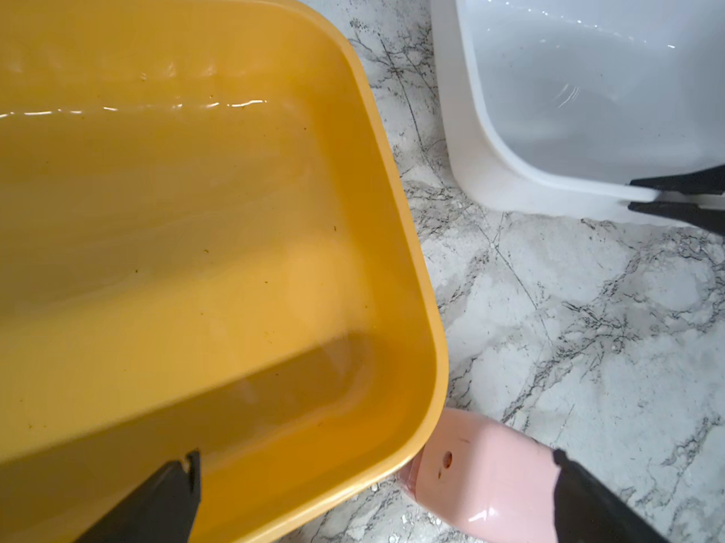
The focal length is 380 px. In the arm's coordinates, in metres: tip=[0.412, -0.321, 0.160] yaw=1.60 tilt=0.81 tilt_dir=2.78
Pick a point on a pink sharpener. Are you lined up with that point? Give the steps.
Pink sharpener: at (482, 475)
Going straight down, the gripper lands at: (276, 417)
Offset right in the picture ≈ 0.088 m
Offset up in the picture ≈ -0.023 m
Picture right, in the arm's axes = (cos(yaw), sin(yaw)) = (cos(1.60), sin(1.60)) = (-0.029, 1.000)
Picture up, in the arm's axes = (-sin(yaw), cos(yaw)) = (-1.000, -0.029)
Move = offset right × picture right + offset up × picture up = 0.088 × (-0.029, 1.000) + (-0.023) × (-1.000, -0.029) = (0.020, 0.089) m
Target = tip + move = (0.412, -0.321) + (0.020, 0.089) = (0.432, -0.232) m
Distance to move = √(0.020² + 0.089²) = 0.091 m
Lined up (within 0.02 m)? 0.091 ≥ 0.02, so no
